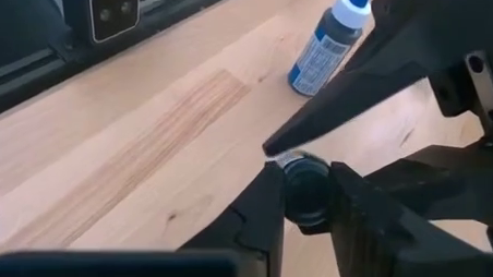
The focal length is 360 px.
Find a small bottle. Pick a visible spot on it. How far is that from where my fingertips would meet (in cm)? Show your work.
Where the fingertips would meet: at (309, 187), depth ≈ 10.9 cm
Small bottle: at (341, 24), depth ≈ 26.7 cm
Forward = object depth - fingertip depth = 26.7 - 10.9 = 15.8 cm
Right of the fingertips ≈ 4.0 cm
Down from the fingertips ≈ -9.6 cm
Total distance = sqrt(forward^2 + right^2 + down^2) = sqrt(15.8^2 + 4.0^2 + (-9.6)^2) = 18.9 cm
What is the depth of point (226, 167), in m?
0.26
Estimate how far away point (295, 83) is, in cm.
32.1
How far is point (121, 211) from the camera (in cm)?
21.4
